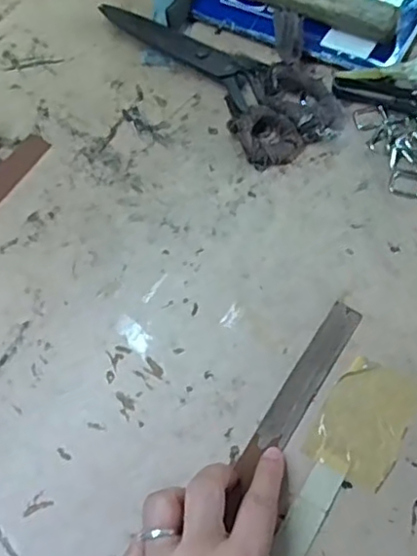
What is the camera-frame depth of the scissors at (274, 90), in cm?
49.6
